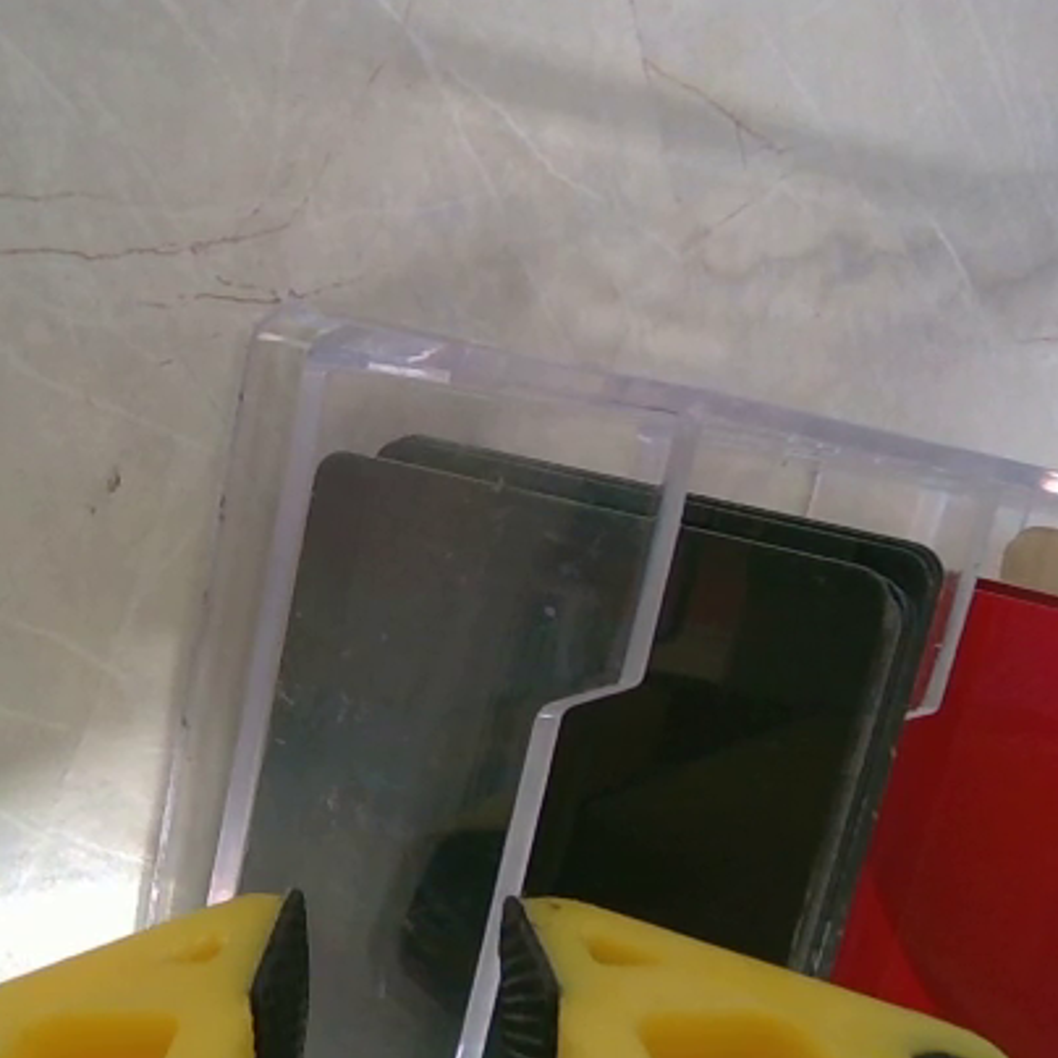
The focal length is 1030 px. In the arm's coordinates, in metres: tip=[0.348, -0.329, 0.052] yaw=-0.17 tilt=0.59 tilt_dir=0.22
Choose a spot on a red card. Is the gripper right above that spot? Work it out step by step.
Red card: at (1048, 899)
Spot straight below the gripper: (276, 828)
Gap right in the picture ≈ 0.064 m
Gap up in the picture ≈ -0.004 m
Picture right, in the arm's axes = (cos(yaw), sin(yaw)) = (cos(-0.17), sin(-0.17)) = (0.986, -0.169)
Picture up, in the arm's axes = (-sin(yaw), cos(yaw)) = (0.169, 0.986)
Move = gap right * picture right + gap up * picture up = 0.064 * (0.986, -0.169) + (-0.004) * (0.169, 0.986) = (0.062, -0.015) m
Target = tip + move = (0.348, -0.329) + (0.062, -0.015) = (0.410, -0.344) m
Distance to move = sqrt(0.062^2 + (-0.015)^2) = 0.064 m
Lined up (within 0.02 m)? 0.064 >= 0.02, so no
